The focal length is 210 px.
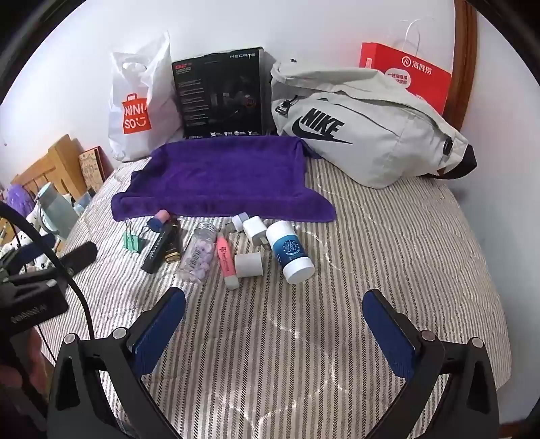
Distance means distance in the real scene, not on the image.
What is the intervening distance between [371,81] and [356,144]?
0.14 m

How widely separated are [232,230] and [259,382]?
0.21 m

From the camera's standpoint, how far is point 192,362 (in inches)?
7.16

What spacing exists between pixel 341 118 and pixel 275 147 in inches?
6.13

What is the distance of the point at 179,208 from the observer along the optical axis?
30.6 centimetres

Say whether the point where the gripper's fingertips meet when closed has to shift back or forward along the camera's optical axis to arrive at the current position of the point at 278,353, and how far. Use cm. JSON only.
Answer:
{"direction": "forward", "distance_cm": 6.2}

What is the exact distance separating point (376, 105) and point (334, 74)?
112mm

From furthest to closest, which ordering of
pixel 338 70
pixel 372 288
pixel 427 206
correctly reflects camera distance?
pixel 427 206, pixel 338 70, pixel 372 288

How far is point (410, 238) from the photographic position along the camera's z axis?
281 millimetres

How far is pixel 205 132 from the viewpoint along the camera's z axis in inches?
18.73

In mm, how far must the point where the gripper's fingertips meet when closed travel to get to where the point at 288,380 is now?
125

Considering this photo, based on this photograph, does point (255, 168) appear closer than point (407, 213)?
No

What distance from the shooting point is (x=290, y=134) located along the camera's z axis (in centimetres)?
42.0

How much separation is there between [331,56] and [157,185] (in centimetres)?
51.1

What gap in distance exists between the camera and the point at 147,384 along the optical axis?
0.16 m

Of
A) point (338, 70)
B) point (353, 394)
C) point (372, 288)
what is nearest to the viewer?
point (353, 394)

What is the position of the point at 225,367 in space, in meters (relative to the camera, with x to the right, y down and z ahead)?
(-0.052, 0.145, 0.181)

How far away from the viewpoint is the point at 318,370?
0.18 meters

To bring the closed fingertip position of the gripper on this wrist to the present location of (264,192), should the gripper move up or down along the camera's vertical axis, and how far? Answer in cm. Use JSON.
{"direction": "up", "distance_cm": 9.9}

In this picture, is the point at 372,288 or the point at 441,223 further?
the point at 441,223

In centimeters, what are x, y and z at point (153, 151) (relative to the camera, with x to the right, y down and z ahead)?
(-29.8, -19.5, 42.5)

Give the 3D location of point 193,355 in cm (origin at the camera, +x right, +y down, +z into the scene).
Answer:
(-8.9, 13.9, 18.7)

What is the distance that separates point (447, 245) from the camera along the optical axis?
268 mm

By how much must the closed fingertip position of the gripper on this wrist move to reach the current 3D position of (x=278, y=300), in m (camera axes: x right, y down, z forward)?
(0.004, 0.045, 0.102)

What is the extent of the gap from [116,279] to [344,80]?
20.96 inches

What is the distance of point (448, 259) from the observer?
25.0 centimetres

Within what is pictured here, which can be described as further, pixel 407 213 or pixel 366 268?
pixel 407 213
